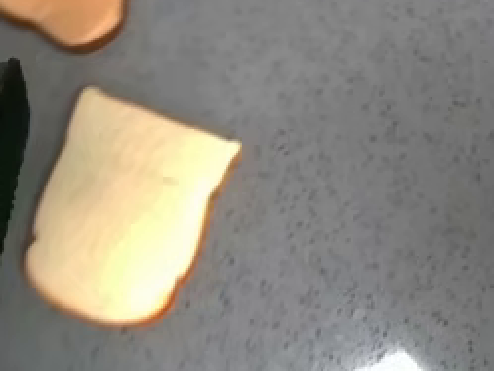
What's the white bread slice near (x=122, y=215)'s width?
Approximately 100 millimeters
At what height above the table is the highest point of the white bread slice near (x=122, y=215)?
Approximately 20 millimeters
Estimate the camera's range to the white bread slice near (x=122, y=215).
Approximately 392 millimeters
